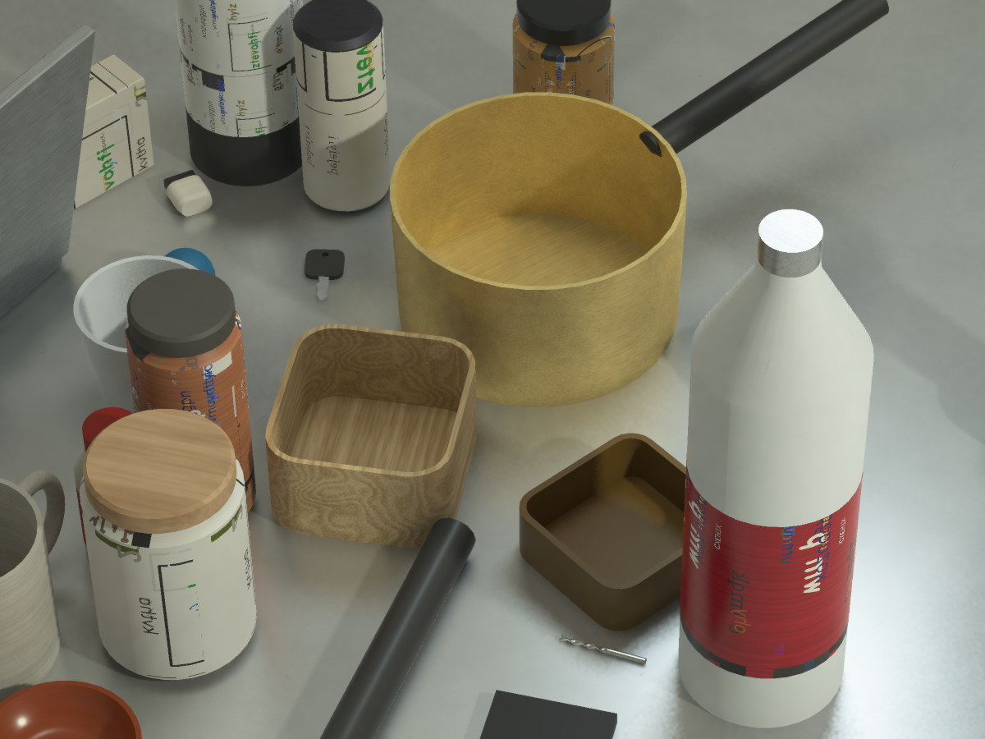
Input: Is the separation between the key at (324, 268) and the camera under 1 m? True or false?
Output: false
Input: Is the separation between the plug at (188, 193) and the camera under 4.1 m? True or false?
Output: true
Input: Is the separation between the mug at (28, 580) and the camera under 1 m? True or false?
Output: false
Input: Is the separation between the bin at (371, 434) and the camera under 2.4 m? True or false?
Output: true
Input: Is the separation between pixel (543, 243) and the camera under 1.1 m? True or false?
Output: false
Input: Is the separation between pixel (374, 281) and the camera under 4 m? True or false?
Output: true
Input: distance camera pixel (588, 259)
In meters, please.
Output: about 1.99 m
